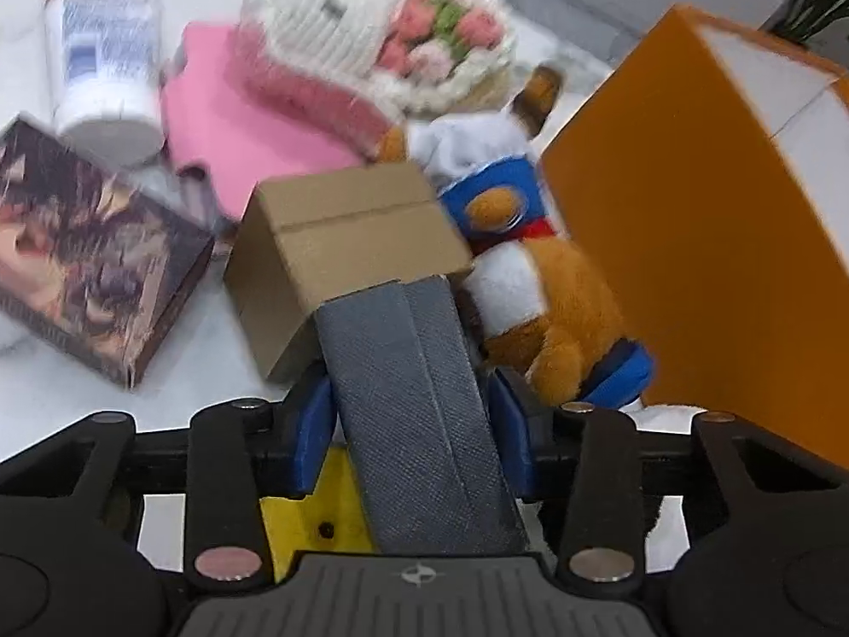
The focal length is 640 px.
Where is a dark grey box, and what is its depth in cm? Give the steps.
Location: (421, 406)
Edges: (348, 447), (486, 410)
Apparent span = √((486 − 348)² + (447 − 410)²) = 143 px
Actual span ≈ 2.7 cm
Depth = focal length × actual span / apparent span = 640 × 2.7 / 143 = 12.1 cm
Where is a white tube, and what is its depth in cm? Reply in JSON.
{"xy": [105, 65], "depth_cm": 20.6}
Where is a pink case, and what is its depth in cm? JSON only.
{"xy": [246, 133], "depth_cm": 22.3}
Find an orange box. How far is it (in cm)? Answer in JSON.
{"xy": [758, 253], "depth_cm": 21.4}
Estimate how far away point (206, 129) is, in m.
0.22
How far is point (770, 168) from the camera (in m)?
0.21
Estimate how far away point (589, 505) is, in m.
0.07
